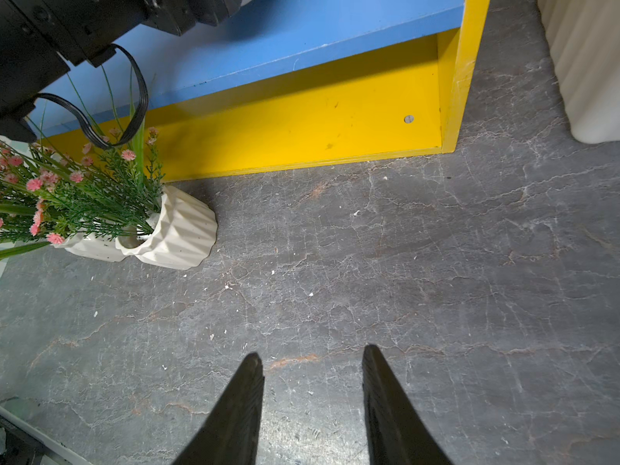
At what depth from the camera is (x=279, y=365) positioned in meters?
0.271

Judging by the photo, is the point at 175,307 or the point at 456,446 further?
the point at 175,307

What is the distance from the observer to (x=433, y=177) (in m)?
0.265

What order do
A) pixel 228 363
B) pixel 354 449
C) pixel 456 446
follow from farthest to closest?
1. pixel 228 363
2. pixel 354 449
3. pixel 456 446

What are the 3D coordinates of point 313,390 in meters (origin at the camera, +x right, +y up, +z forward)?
(0.003, -0.140, 0.252)

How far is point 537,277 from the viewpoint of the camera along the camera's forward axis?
0.214 metres

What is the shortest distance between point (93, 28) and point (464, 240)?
31.2cm

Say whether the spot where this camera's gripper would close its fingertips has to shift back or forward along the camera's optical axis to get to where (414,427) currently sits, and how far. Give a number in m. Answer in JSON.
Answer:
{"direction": "back", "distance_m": 0.033}

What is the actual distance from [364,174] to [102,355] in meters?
0.421

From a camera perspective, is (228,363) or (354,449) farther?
(228,363)

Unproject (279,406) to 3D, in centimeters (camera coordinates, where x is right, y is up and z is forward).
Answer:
(-3.0, -15.9, 26.0)

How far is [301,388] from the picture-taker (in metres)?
0.257

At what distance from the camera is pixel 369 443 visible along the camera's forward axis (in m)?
0.087

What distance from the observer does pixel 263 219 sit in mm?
327

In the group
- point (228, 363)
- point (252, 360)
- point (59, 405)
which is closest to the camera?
point (252, 360)

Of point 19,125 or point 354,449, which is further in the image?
point 354,449

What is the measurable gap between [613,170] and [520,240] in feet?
0.287

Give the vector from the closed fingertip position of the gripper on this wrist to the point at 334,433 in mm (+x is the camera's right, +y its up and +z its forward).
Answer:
(23, -119, 140)

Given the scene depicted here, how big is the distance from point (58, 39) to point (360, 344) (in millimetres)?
298

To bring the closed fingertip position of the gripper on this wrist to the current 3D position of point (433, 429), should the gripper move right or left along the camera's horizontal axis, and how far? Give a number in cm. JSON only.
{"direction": "right", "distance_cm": 9.9}

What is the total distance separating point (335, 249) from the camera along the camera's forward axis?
0.282 meters

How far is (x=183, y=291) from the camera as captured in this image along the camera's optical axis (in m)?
0.343

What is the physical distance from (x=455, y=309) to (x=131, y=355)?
1.276 feet

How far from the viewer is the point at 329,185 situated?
30.6 centimetres

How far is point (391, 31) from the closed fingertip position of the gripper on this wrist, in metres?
0.182

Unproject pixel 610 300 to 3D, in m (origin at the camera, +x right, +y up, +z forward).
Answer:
(0.220, -0.047, 0.195)

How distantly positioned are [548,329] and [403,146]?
189mm
